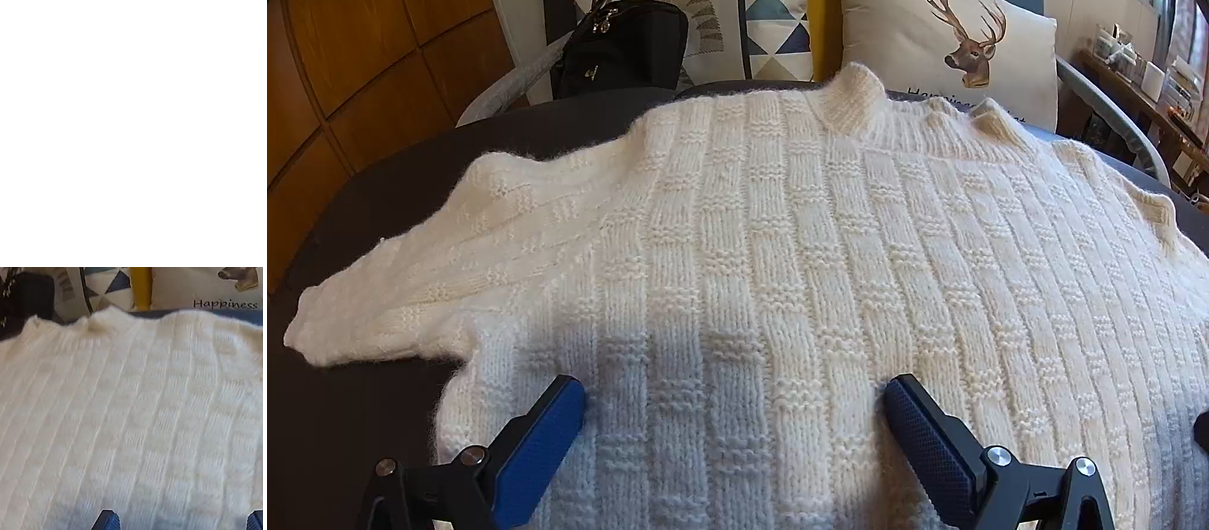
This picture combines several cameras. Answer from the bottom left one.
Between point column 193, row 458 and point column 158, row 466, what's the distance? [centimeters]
2.2 centimeters
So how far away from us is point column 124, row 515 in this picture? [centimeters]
13.8 centimeters
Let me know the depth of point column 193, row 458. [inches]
6.1 inches
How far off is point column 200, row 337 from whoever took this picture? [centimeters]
24.9 centimeters
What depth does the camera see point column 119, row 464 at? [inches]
6.5 inches
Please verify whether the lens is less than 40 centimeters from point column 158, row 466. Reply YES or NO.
YES
